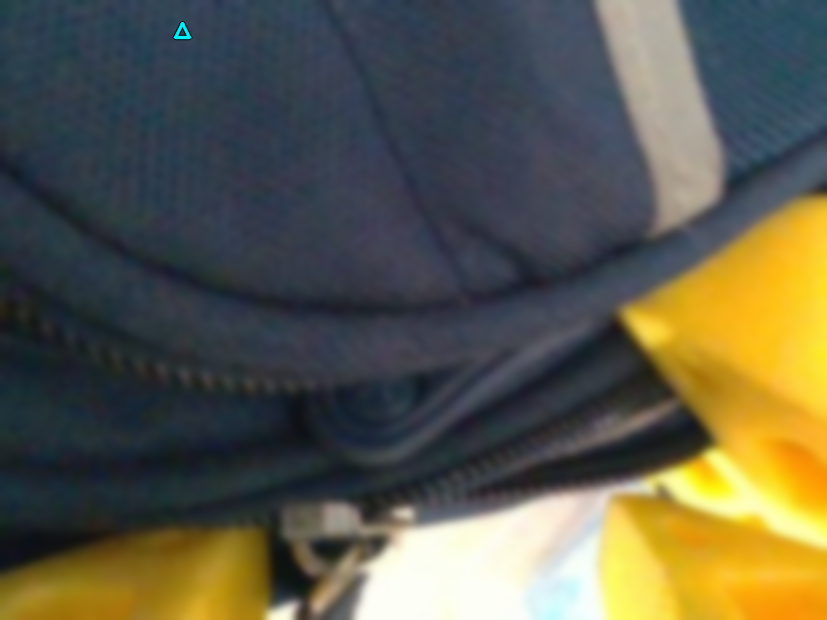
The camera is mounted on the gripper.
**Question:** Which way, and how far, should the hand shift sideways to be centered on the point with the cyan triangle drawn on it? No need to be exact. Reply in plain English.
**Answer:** Seen from the wrist camera, the point with the cyan triangle drawn on it is offset from the fingertips by 21 millimetres left.

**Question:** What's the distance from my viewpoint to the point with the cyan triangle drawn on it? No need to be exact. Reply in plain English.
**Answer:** The point with the cyan triangle drawn on it lies at roughly 63 millimetres from the camera.

